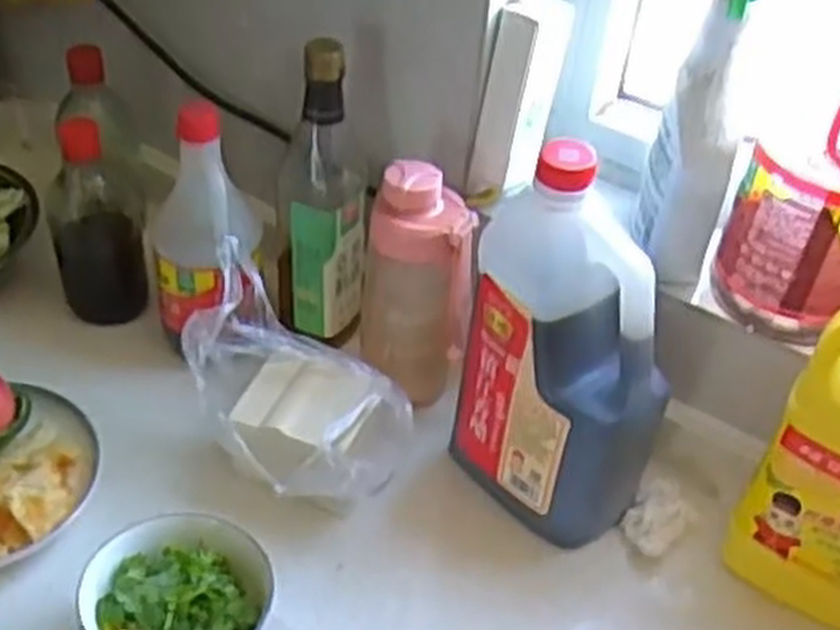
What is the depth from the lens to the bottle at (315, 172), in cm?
79.0
